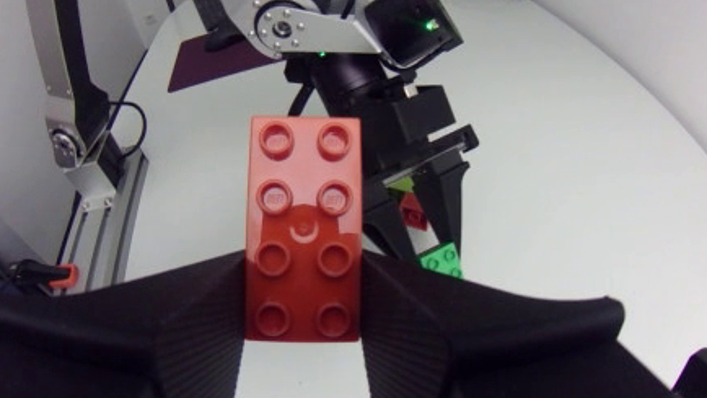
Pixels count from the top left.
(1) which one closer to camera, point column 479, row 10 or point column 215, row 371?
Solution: Should be point column 215, row 371.
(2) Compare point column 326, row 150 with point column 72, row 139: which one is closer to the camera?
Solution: Should be point column 326, row 150.
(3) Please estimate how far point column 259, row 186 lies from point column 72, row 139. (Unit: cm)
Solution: Around 38.2 cm.
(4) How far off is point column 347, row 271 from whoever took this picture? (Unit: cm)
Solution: The depth is 9.6 cm.
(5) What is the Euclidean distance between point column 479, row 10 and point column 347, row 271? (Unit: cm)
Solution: ~83.6 cm
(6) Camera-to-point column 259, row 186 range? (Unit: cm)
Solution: Around 9.6 cm.
